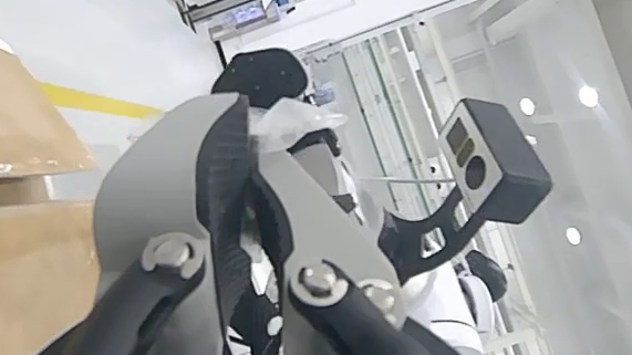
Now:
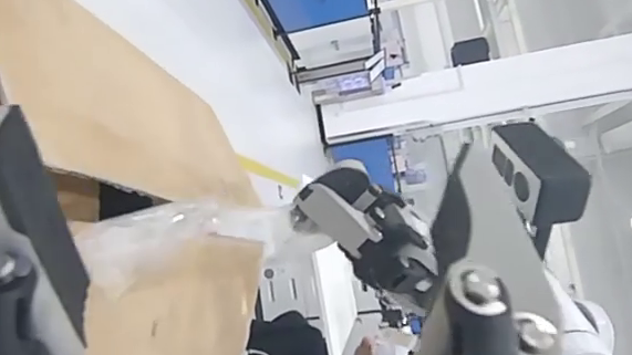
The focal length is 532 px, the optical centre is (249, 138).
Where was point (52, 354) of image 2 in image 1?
on the gripper
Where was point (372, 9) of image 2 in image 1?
out of view
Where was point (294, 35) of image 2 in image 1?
out of view
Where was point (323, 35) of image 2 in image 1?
out of view
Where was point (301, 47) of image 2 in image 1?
out of view
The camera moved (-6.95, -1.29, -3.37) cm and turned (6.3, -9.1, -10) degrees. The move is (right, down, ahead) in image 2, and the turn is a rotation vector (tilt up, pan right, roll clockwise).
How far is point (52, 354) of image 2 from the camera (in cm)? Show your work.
Same point in image 1: it moves with the camera, so can't triangulate
Estimated depth ≈ 7.6 cm
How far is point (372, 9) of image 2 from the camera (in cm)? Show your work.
Same point in image 1: out of view, so can't triangulate
Estimated depth ≈ 487.7 cm
